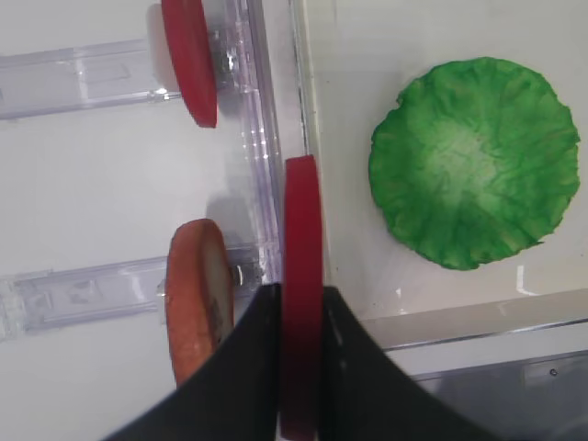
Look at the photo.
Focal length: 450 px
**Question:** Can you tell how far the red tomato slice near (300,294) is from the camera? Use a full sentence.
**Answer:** The red tomato slice near (300,294) appears at a camera distance of 9.6 centimetres.

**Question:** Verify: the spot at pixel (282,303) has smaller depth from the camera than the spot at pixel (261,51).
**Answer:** Yes.

